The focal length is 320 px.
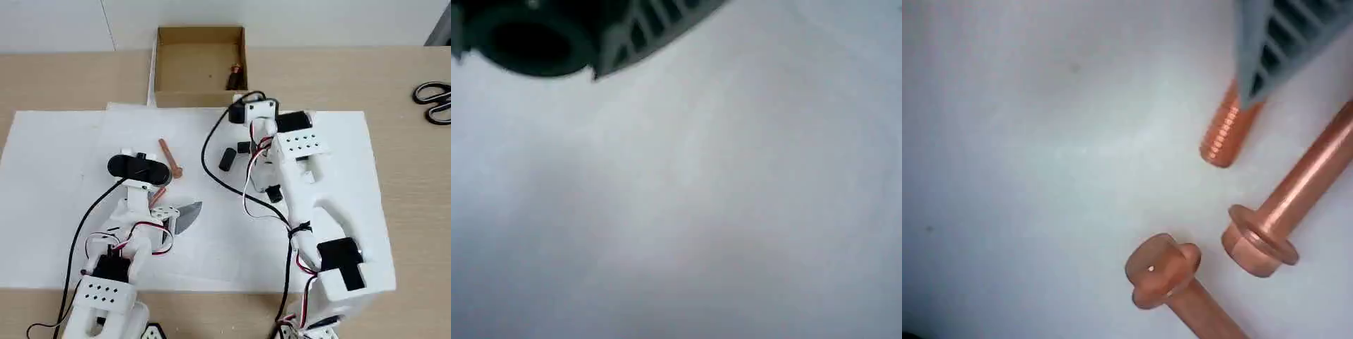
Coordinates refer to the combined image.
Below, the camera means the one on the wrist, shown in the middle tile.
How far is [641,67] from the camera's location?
0.153 metres

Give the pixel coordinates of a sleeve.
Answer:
(529, 43)
